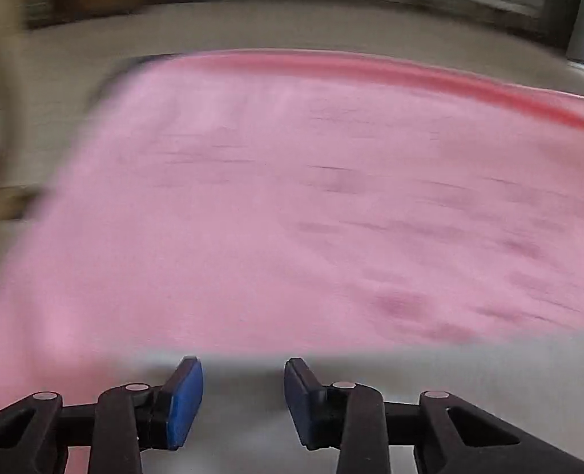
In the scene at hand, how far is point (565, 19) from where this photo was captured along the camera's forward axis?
1.629 m

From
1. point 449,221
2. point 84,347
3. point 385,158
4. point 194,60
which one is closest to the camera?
point 84,347

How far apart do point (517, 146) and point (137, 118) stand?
29.9 centimetres

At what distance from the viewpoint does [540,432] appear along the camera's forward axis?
144 mm

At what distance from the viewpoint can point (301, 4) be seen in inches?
72.02

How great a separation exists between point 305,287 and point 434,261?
0.233ft

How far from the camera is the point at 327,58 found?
0.367 m

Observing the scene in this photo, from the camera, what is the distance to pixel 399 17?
1805 mm

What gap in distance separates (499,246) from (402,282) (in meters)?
0.072

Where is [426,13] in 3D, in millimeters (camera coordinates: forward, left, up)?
(1917, -721, 1156)

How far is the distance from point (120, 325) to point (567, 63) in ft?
7.747

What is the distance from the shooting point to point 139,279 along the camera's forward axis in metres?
0.193

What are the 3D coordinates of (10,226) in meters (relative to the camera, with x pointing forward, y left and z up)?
(0.217, 0.168, 0.009)

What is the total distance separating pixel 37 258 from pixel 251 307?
0.390ft

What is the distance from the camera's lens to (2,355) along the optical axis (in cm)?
15.5

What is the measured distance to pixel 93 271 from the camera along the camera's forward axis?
0.194 meters

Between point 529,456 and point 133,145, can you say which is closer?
point 529,456

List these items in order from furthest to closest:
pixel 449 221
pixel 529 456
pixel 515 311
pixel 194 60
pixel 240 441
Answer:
pixel 194 60 → pixel 449 221 → pixel 515 311 → pixel 240 441 → pixel 529 456

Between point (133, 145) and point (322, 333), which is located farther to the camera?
point (133, 145)

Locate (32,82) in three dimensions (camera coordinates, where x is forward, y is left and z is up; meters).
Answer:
(1.240, 0.897, 0.573)

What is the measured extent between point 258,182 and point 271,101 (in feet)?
0.340

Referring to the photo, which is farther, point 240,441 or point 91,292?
point 91,292

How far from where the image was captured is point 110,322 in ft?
0.573
